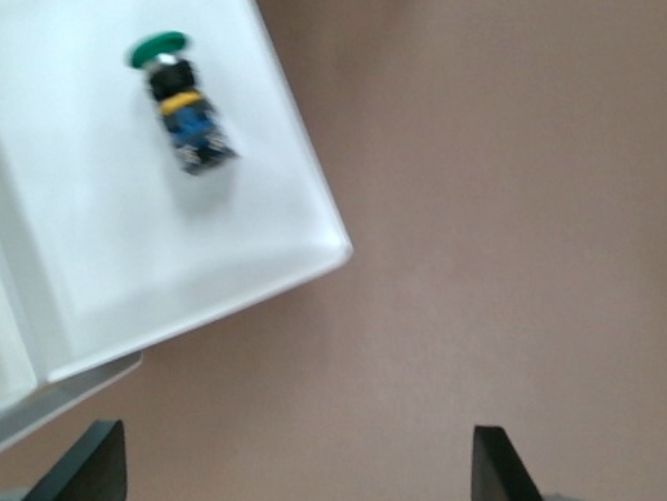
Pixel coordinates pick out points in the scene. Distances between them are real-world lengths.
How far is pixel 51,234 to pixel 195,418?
around 17.1 cm
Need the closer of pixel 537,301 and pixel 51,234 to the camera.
pixel 51,234
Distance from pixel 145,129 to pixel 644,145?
around 35.3 cm
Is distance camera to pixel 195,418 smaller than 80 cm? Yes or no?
yes
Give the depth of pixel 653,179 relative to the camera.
around 43.1 cm
